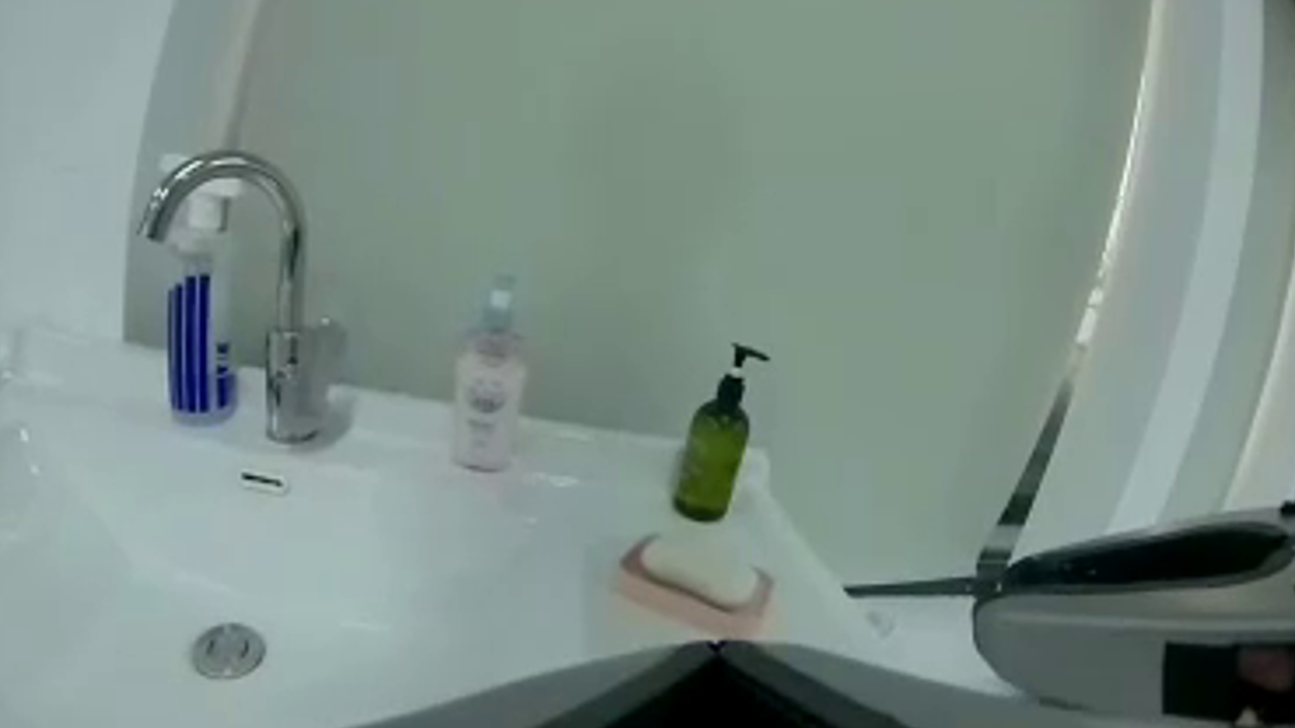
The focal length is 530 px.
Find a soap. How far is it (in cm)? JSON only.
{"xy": [705, 568], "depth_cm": 40.8}
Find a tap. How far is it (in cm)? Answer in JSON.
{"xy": [299, 348], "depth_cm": 37.2}
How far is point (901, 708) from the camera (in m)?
0.070
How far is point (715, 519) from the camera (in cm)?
54.0
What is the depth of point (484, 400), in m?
0.462
